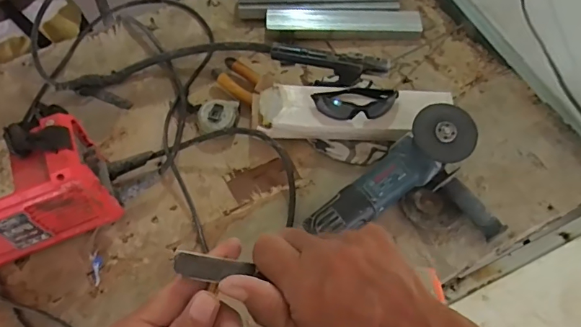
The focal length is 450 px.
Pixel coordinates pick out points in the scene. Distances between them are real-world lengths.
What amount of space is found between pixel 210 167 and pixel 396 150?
0.973 ft

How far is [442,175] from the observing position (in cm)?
66.5

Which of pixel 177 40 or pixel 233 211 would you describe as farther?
pixel 177 40

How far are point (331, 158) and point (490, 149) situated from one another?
26.8 cm

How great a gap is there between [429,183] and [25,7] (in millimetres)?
781

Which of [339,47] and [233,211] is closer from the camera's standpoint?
[233,211]

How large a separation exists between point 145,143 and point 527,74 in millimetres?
691

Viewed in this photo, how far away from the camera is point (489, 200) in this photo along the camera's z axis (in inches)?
27.67

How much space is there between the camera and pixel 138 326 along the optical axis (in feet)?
0.836

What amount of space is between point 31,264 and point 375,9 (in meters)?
0.732

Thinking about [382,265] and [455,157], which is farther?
[455,157]

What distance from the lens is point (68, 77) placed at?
0.818m

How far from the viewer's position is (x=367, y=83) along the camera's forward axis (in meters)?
0.796

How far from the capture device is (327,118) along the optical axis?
70.4 centimetres

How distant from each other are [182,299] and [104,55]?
0.692 m

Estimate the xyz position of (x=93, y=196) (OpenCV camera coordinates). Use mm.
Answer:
(-267, 44, 605)

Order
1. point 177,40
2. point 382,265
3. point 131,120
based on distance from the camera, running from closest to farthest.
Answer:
point 382,265, point 131,120, point 177,40

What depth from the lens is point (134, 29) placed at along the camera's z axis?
2.808 feet

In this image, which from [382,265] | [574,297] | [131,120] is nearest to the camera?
[382,265]

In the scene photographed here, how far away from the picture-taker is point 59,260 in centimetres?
65.9

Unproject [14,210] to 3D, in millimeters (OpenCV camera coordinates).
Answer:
(-344, 59, 556)

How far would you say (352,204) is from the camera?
2.107 ft

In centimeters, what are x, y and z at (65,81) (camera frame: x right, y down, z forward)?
(-40.0, -14.6, 79.5)
